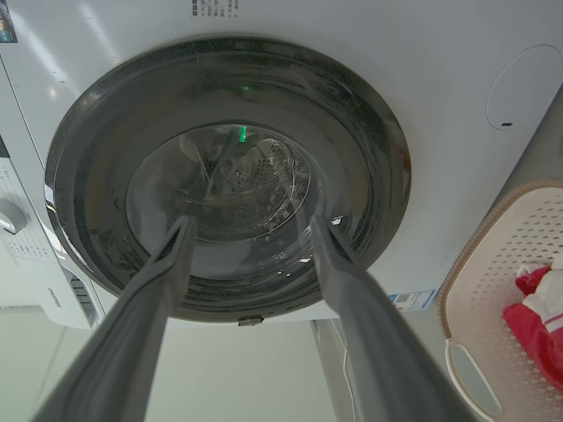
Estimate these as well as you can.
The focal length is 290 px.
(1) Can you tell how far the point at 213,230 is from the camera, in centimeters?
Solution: Along the camera's viewing axis, the point at 213,230 is 49.0 centimeters out.
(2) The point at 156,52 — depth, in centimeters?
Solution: The point at 156,52 has a depth from the camera of 26.4 centimeters.
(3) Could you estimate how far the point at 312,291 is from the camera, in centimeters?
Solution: Measured from the camera, the point at 312,291 is 49.9 centimeters away.
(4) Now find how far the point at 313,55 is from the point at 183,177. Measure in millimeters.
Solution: The distance from the point at 183,177 to the point at 313,55 is 243 millimeters.
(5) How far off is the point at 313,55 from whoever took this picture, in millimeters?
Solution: Looking through the camera, the point at 313,55 is about 307 millimeters away.
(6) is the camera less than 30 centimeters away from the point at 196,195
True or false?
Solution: false
